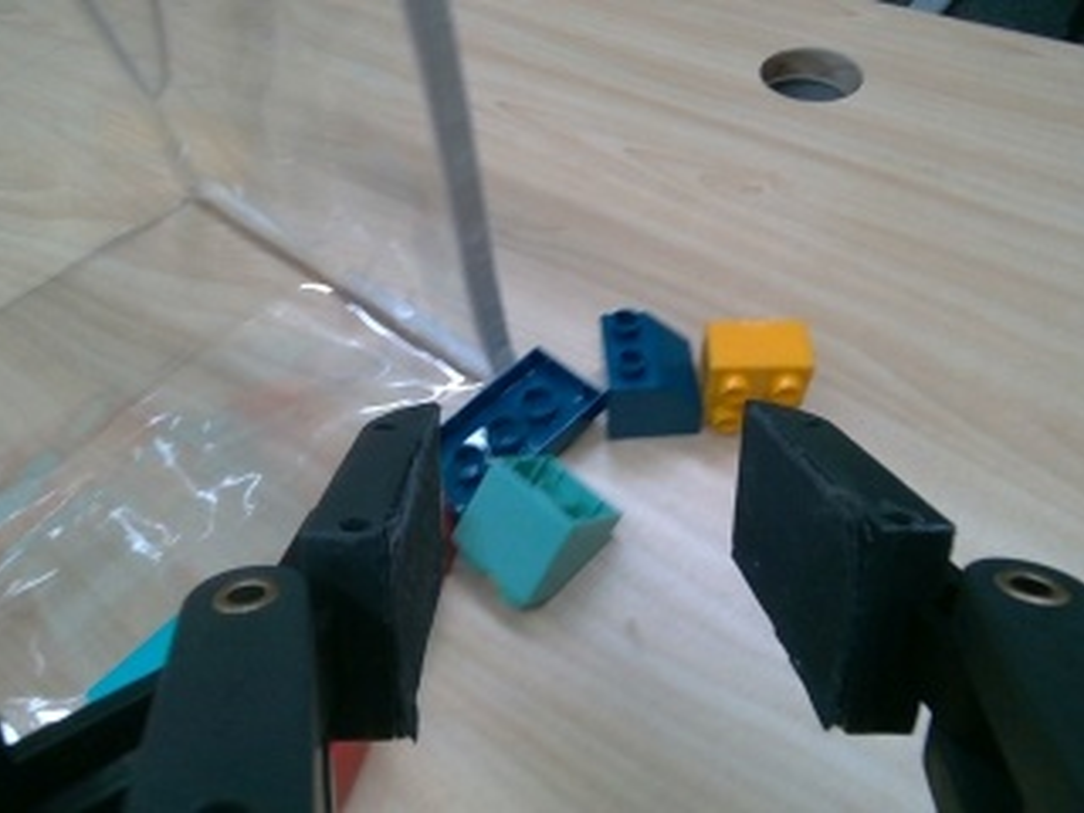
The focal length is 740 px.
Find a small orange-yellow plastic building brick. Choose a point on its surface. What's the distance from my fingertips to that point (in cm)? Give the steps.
Where the fingertips would meet: pixel (585, 449), depth ≈ 11.2 cm
Small orange-yellow plastic building brick: pixel (753, 350), depth ≈ 22.5 cm
Forward = object depth - fingertip depth = 22.5 - 11.2 = 11.3 cm
Right of the fingertips ≈ 6.0 cm
Down from the fingertips ≈ -2.4 cm
Total distance = sqrt(forward^2 + right^2 + down^2) = sqrt(11.3^2 + 6.0^2 + (-2.4)^2) = 13.0 cm
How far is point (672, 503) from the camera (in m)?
0.233
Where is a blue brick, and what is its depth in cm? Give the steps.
Pixel: (655, 398)
Opposite edges: (647, 315), (655, 436)
Span in pixels = sqrt((655 - 647)^2 + (436 - 315)^2) = 121 px
Real span ≈ 4.0 cm
Depth = focal length * real span / span in pixels = 740 * 4.0 / 121 = 24.5 cm
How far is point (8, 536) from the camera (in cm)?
24.3
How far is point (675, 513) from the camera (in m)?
0.231
